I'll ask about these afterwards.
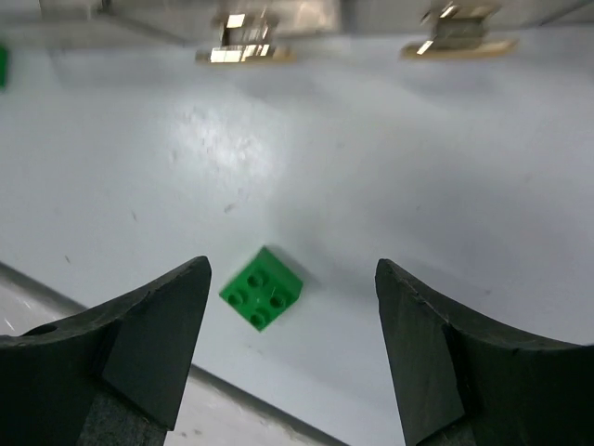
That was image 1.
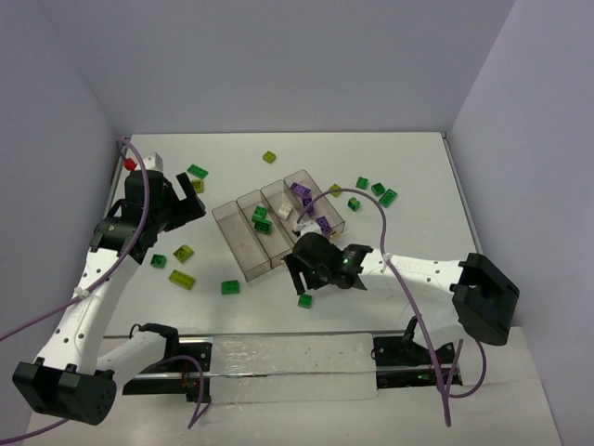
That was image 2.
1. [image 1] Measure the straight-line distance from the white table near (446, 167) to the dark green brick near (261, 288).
112 mm
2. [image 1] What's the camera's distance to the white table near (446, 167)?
180 mm
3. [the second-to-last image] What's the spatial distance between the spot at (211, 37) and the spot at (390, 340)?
141 mm
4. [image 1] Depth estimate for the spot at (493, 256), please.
190 mm
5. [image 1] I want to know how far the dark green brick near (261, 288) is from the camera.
192 mm
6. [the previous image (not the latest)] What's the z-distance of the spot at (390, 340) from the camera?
120 mm
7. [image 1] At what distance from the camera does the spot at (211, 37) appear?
155 mm
